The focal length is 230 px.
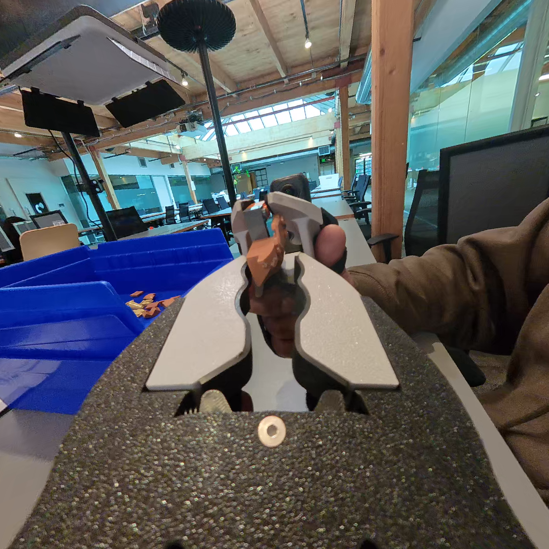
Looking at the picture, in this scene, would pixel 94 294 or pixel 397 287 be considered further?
pixel 397 287

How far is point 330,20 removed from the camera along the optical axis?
3801 millimetres

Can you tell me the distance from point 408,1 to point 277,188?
5.612 feet

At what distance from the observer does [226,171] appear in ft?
4.838

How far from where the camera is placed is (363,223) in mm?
3184

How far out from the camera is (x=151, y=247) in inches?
15.76

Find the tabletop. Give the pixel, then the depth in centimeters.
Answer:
[356,246], 97.6 centimeters

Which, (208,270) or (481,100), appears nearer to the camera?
(208,270)

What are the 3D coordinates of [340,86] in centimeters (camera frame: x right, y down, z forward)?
(143.8, -405.9, 498.1)

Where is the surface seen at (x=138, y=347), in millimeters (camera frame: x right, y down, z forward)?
(-43, 23, 73)

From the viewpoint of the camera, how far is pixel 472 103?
2861mm

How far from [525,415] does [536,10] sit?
3301 mm

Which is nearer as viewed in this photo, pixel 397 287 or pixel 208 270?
pixel 397 287

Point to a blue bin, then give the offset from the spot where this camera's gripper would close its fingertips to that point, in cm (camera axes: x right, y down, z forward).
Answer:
(113, 267), offset (-30.0, -0.4, 28.5)

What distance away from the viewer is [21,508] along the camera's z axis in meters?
0.201

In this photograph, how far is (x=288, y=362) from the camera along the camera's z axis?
31.9cm

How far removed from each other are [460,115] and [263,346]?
4333 mm

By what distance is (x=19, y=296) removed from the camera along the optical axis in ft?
0.660

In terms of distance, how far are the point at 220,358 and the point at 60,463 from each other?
3.8 centimetres
